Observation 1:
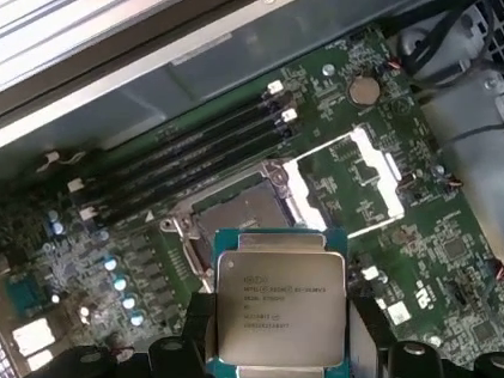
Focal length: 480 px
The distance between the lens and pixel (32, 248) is 12.9 inches.
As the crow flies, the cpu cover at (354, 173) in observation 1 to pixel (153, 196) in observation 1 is 5.4 inches.
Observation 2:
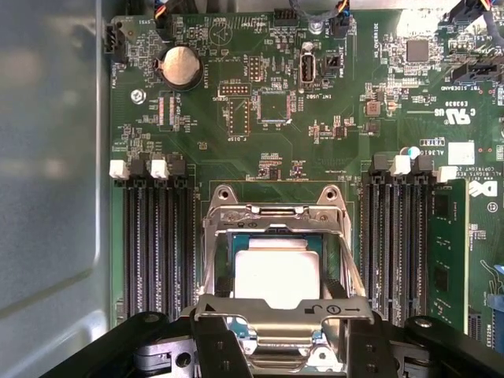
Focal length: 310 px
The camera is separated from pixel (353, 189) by 6.3 inches.
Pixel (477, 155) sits 6.2 inches from the camera.
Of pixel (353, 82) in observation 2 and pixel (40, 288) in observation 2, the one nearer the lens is pixel (40, 288) in observation 2.
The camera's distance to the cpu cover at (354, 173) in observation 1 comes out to 12.6 inches.
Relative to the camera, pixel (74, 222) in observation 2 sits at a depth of 5.6 inches.
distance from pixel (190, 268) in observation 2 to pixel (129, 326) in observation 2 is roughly 2.6 inches
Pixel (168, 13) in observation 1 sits 6.7 inches from the camera.
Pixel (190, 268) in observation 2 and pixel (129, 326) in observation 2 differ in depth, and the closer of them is pixel (129, 326) in observation 2.
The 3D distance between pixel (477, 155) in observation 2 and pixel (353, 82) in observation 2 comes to 2.9 inches.
